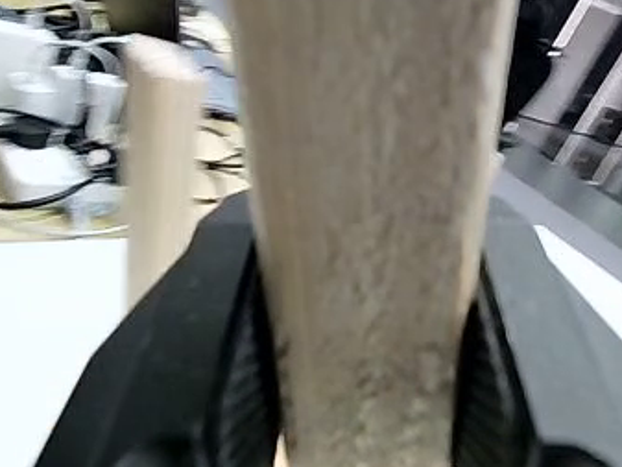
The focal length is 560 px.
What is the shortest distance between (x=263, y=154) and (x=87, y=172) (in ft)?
1.69

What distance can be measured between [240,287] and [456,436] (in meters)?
0.03

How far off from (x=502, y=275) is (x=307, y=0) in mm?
37

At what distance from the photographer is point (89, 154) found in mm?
548

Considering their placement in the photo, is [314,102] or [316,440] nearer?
[314,102]

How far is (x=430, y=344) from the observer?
0.07m

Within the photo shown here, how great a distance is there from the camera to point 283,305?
0.07 metres

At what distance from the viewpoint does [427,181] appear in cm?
5.7

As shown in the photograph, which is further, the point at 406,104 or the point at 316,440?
the point at 316,440

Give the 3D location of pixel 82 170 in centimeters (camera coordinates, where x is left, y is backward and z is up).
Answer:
(20.6, -53.0, 5.9)

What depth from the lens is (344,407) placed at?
7.0 cm

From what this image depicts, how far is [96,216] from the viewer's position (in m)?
0.51

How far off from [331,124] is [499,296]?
26mm

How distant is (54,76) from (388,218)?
0.56 metres

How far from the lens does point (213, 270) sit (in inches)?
2.71

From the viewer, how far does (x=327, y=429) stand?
0.238 feet

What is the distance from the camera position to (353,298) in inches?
2.49

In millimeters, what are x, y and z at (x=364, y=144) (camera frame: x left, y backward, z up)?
(-5, -56, 9)

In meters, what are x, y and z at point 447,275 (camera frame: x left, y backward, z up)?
(-0.015, -0.061, -0.005)

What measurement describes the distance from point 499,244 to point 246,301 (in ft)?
0.10

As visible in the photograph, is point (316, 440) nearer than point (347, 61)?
No
